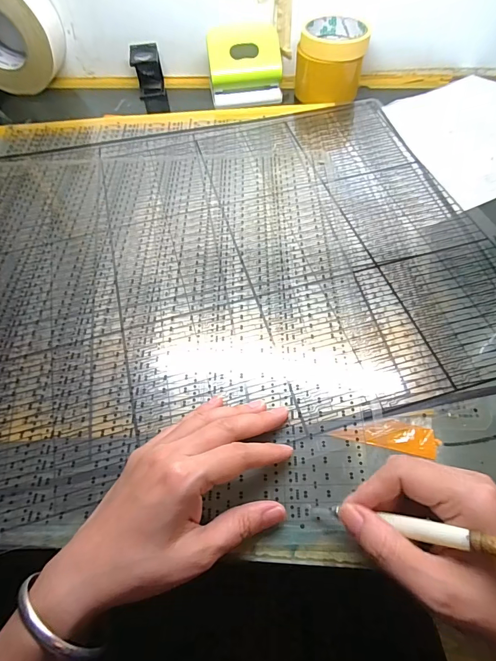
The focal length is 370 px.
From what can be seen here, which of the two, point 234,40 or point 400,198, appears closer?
point 400,198

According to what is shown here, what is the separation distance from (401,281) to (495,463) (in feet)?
0.847

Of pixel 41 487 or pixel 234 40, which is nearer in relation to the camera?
pixel 41 487

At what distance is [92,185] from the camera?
448 mm

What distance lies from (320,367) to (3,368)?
26.5 centimetres

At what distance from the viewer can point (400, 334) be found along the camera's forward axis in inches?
12.20

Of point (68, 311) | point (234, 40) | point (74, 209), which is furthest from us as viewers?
point (234, 40)

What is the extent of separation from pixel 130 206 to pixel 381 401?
335 millimetres

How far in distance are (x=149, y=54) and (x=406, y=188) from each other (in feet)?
1.374

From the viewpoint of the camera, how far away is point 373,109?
20.13 inches

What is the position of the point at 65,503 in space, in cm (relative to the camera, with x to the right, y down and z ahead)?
(-12.5, 12.0, 25.1)

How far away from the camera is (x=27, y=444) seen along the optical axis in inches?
10.83

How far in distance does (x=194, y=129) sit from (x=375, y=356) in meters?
0.398

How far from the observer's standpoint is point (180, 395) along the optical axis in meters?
0.289

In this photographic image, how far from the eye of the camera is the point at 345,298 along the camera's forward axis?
0.333 m

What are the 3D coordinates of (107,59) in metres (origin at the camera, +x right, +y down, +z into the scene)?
(-0.222, -0.428, 0.595)

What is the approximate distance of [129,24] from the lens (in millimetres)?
553

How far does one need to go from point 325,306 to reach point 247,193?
179 millimetres

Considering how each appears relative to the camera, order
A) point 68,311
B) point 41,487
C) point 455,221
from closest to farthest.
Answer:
point 41,487
point 68,311
point 455,221

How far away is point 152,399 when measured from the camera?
0.946ft

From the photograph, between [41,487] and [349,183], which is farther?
[349,183]

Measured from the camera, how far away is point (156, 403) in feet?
0.940

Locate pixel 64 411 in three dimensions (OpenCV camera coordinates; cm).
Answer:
(-14.3, 6.4, 28.7)
